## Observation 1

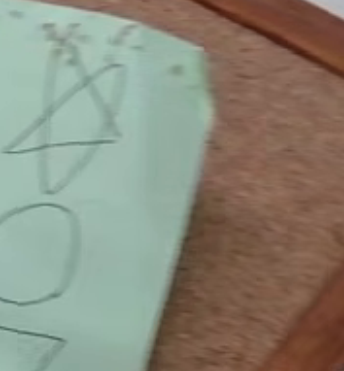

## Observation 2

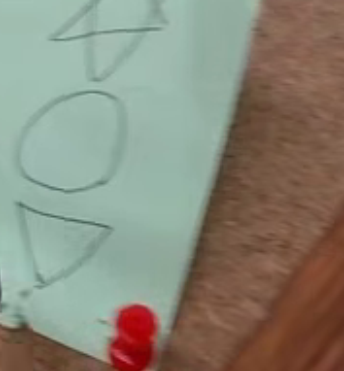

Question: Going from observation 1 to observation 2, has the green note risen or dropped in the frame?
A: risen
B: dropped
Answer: A

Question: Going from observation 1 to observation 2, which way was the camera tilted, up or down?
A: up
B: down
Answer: B

